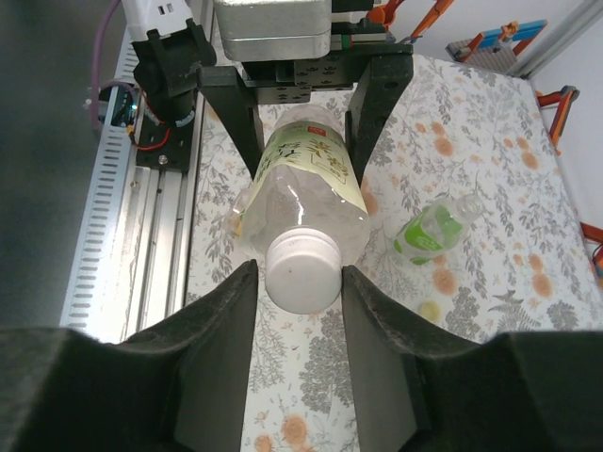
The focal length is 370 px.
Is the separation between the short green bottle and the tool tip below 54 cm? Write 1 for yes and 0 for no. 1
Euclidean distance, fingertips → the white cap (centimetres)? 0.7 cm.
